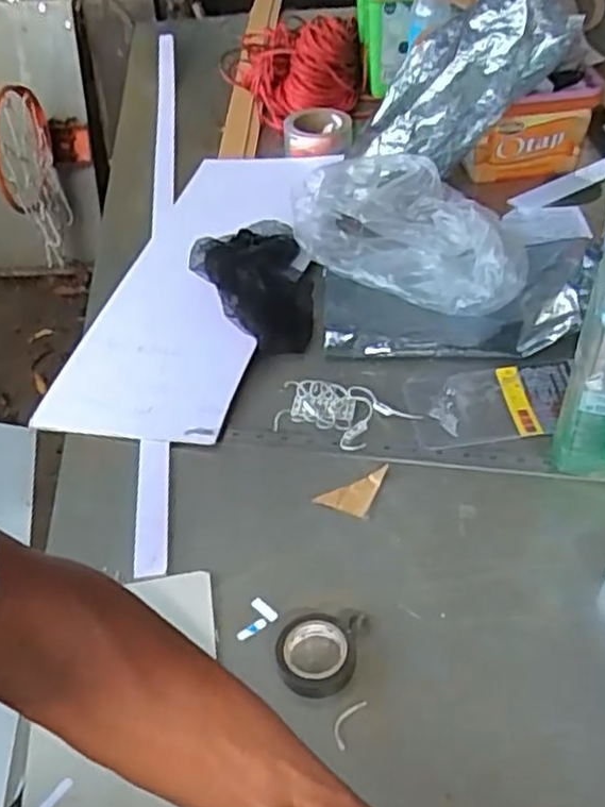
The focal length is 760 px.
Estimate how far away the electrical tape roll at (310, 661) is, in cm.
58.5
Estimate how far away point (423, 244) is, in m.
0.856
